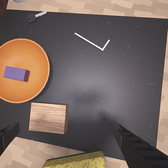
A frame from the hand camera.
Range to the block at pixel x=16, y=73? 23.6 centimetres
I'm checking: the bowl at pixel x=20, y=59 further than 12 centimetres from the camera? Return a boolean. true
Please tell me the depth of the hex key at pixel x=92, y=43 as seen from the camera. 25.2 centimetres
Quick one: depth of point x=66, y=88? 25.0 centimetres
how far is it the hex key at pixel x=92, y=43 to the block at pixel x=16, y=73 16.1 centimetres
